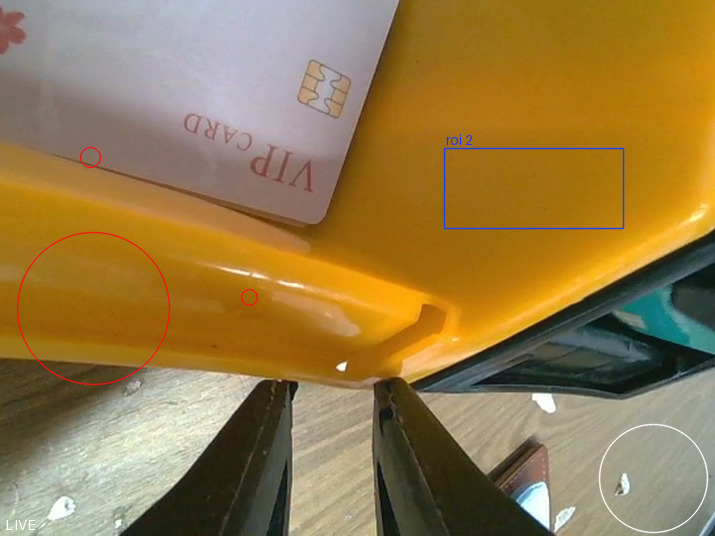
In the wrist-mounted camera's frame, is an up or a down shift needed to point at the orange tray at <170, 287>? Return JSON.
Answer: {"result": "up"}
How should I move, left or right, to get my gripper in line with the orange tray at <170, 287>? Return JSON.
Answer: {"result": "left"}
